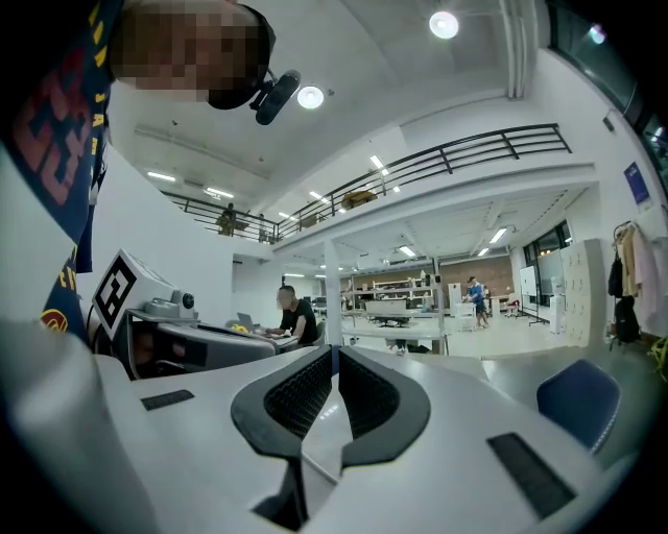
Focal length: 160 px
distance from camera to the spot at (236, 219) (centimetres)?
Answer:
Estimated at 422.8 centimetres.
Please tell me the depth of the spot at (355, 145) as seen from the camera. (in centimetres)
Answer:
Roughly 341.5 centimetres.
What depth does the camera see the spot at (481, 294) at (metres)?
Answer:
Its depth is about 3.736 metres.
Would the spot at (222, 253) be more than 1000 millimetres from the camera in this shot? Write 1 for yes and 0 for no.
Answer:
1
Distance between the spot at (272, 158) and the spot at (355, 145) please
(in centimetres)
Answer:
Close to 238.1 centimetres.
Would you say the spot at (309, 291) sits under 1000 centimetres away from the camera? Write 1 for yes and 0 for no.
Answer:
1
